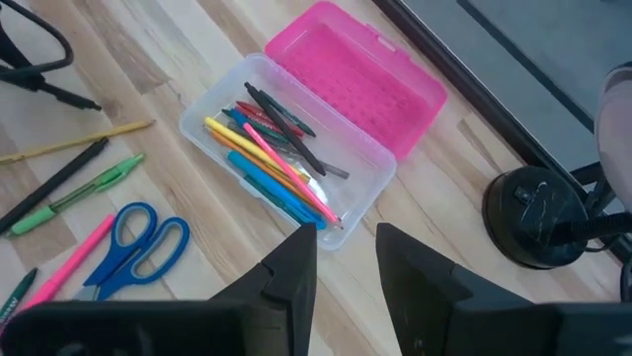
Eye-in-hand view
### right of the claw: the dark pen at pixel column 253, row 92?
no

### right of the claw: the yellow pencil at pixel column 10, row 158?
no

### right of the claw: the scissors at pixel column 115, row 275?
no

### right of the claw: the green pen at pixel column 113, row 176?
no

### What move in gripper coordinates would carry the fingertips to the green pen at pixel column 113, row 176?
The fingertips will meet the green pen at pixel column 113, row 176 after a gripper-frame move of 22.4 cm left, 5.8 cm down and 21.7 cm forward.

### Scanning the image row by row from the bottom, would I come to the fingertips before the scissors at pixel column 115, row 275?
No.

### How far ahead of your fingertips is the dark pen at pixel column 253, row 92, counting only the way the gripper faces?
Around 28.8 cm to go.

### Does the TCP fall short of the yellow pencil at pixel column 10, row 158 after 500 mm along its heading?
no

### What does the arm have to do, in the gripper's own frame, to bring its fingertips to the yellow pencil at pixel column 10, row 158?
Move 32.6 cm left, 3.8 cm down and 21.6 cm forward.

